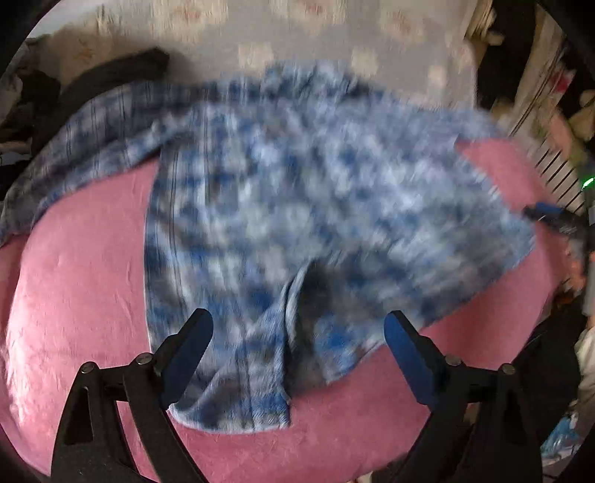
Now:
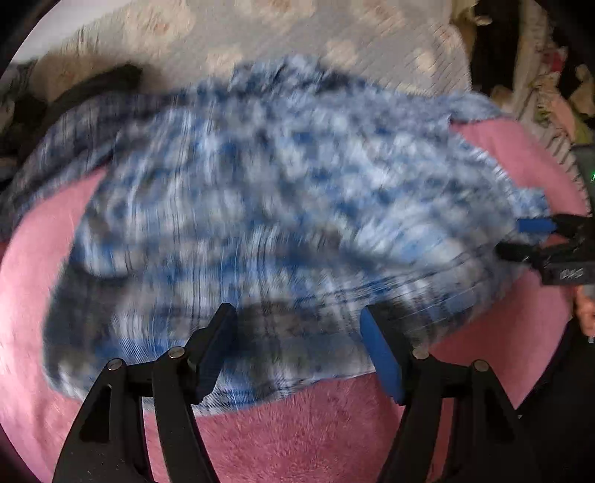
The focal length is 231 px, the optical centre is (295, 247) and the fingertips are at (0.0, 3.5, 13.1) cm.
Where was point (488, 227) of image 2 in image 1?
[480, 247]
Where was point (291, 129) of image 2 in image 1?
[338, 150]
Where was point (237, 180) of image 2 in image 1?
[300, 193]
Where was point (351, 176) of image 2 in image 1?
[385, 198]
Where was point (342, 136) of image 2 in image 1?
[379, 161]
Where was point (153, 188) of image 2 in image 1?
[222, 193]
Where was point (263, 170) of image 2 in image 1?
[317, 186]
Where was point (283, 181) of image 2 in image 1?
[334, 198]
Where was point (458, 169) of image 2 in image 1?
[462, 196]
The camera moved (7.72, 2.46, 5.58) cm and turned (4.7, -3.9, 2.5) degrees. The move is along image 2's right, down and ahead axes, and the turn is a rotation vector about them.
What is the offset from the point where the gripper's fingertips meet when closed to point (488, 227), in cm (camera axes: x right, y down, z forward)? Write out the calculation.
Match in image 1: (480, 247)
Lens distortion: noticeable, but triangulation still works here
Corrected for the turn = (480, 247) rotated by (-4.7, 3.9, -2.5) degrees = (508, 258)
Parallax in y = 258 - 227 = 31 px
Pixels from centre = 258 - 247 = 11 px
Depth = (focal length · move down - pixels from centre · move ahead) / parallax = (231 · 2.46 - 11 · 5.58) / 31 = (568.26 - 61.38) / 31 = 506.88 / 31 = 16.4 cm
Right of the camera ≈ 18.5 cm
Down from the camera ≈ -1.9 cm
From the fingertips = (right, down, depth) - fingertips = (18.5, -1.9, 16.4) - (0.0, 3.5, 13.1) = (18.5, -5.4, 3.3) cm
Would closing now pinch that exact spot? no
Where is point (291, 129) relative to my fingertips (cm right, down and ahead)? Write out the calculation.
Match in image 1: (338, 150)
Lens distortion: small
Corrected for the turn = (338, 150) rotated by (-4.7, 3.9, -2.5) degrees = (349, 168)
Parallax in x = 349 - 291 = 58 px
Pixels from centre = 349 - 295 = 54 px
Depth = (focal length · move right - pixels from centre · move ahead) / parallax = (231 · 7.72 - 54 · 5.58) / 58 = (1783.32 - 301.32) / 58 = 1482 / 58 = 25.6 cm
Right of the camera ≈ -0.6 cm
Down from the camera ≈ -14.6 cm
From the fingertips = (right, down, depth) - fingertips = (-0.6, -14.6, 25.6) - (0.0, 3.5, 13.1) = (-0.6, -18.1, 12.5) cm
Would closing now pinch that exact spot? no
